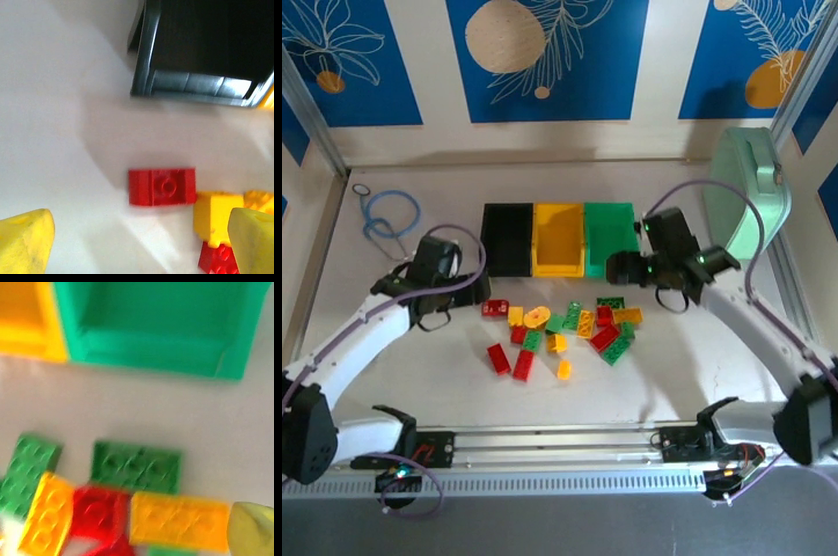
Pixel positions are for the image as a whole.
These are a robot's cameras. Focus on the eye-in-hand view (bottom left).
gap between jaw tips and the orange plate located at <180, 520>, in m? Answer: Roughly 0.148 meters.
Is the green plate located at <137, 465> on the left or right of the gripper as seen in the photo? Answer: Right, I think.
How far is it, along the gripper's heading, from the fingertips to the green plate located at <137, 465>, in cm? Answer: Close to 12.1 centimeters.
